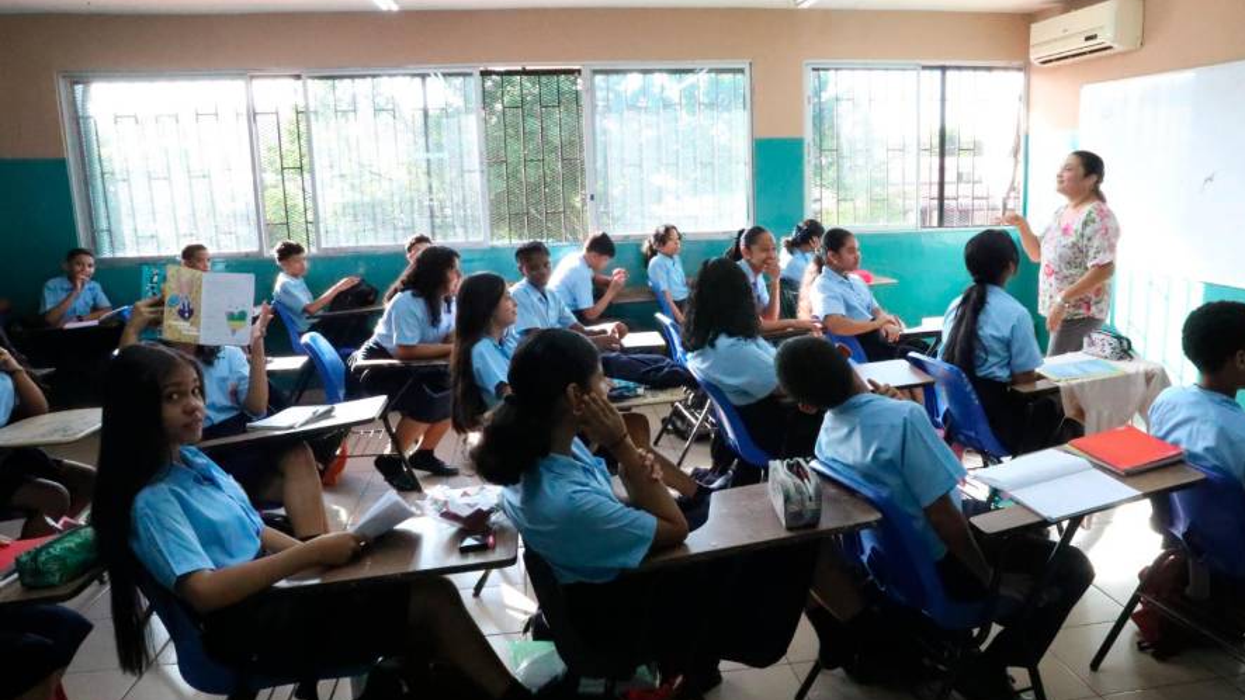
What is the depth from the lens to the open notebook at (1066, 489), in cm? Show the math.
Edges: (971, 475), (1140, 495)
True span across the view ~ 39.9 cm
Apparent span = sqrt((1140 - 971)**2 + (495 - 475)**2) = 170 px
Focal length ~ 960 px
Depth = focal length * true span / apparent span = 960 * 39.9 / 170 = 225.3 cm
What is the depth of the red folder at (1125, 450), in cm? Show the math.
Edges: (1068, 443), (1183, 458)
True span across the view ~ 28.8 cm
Apparent span = sqrt((1183 - 1068)**2 + (458 - 443)**2) = 116 px
Depth = focal length * true span / apparent span = 960 * 28.8 / 116 = 238.3 cm
